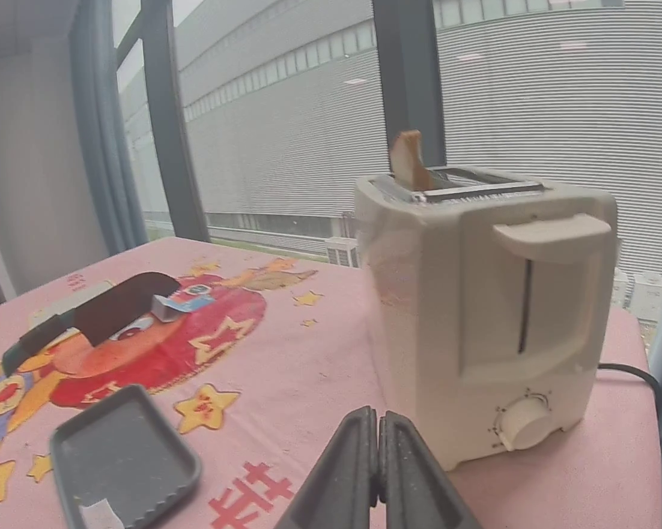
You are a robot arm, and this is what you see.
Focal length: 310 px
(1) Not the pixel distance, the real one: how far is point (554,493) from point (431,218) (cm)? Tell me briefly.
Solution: Straight-line distance, point (554,493) to point (431,218): 17.9 centimetres.
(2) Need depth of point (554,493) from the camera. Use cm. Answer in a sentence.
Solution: The distance from the camera to point (554,493) is 12.9 centimetres.
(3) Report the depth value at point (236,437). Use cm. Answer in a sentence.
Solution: From the lens, point (236,437) is about 22.7 centimetres away.
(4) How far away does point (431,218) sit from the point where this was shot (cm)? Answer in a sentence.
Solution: The camera sees point (431,218) at a depth of 12.0 centimetres.
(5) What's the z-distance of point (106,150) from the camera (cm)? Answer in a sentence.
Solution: Measured from the camera, point (106,150) is 188.4 centimetres away.
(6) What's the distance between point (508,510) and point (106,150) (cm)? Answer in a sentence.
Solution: The real-world distance between point (508,510) and point (106,150) is approximately 258.9 centimetres.
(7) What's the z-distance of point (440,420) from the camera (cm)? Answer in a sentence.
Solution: Measured from the camera, point (440,420) is 15.2 centimetres away.
